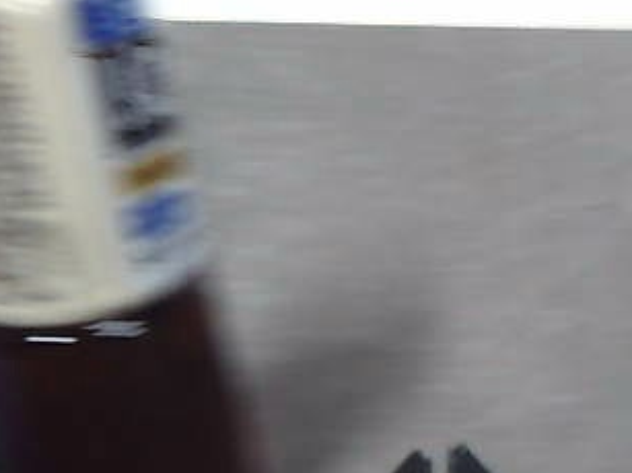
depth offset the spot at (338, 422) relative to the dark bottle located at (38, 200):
12.2 centimetres.
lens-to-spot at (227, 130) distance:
54.1 centimetres.
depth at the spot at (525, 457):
29.4 centimetres.
